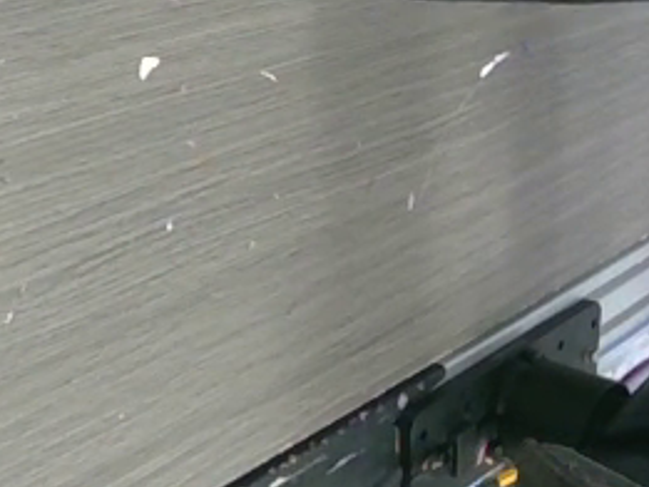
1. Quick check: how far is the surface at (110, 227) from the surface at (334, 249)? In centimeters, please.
13.6
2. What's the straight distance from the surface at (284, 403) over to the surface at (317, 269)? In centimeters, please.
6.4
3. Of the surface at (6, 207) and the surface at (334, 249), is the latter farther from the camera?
Yep
